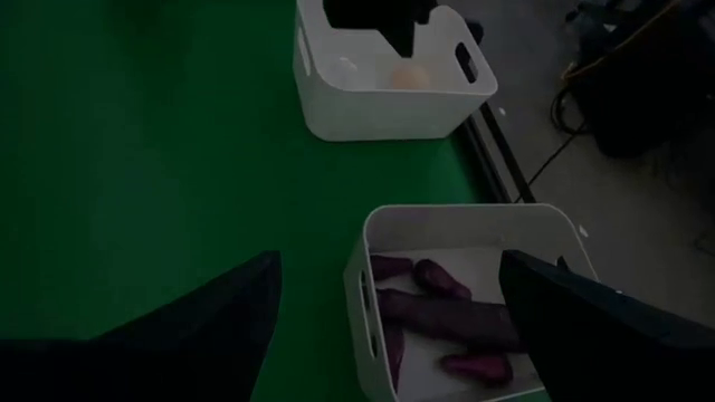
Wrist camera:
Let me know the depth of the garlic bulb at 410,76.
approximately 44.7 cm
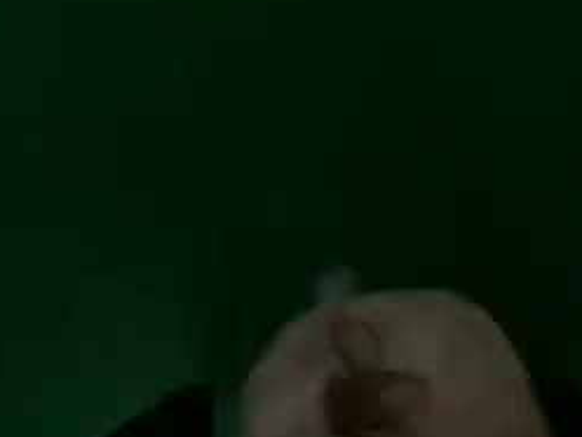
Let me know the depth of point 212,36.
approximately 10.1 cm
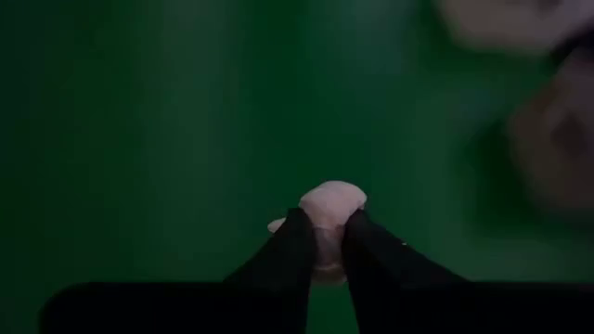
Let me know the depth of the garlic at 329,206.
approximately 10.2 cm
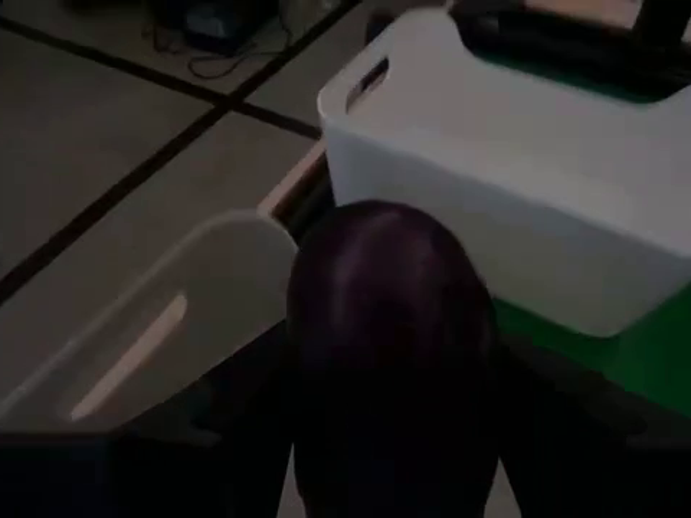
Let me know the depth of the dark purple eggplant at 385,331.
approximately 7.9 cm
